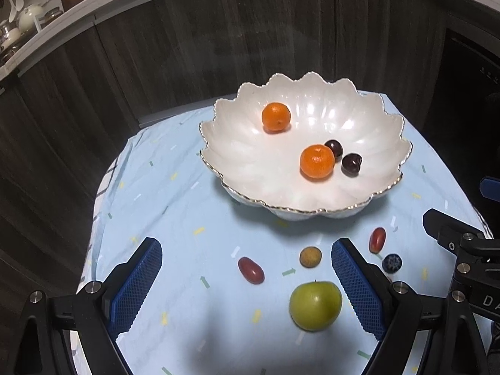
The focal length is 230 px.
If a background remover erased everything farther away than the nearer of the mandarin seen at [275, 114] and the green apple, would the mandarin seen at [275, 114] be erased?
Yes
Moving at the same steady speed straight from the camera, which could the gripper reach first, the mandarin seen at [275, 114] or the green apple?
The green apple
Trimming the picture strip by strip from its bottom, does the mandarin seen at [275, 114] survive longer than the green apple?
Yes
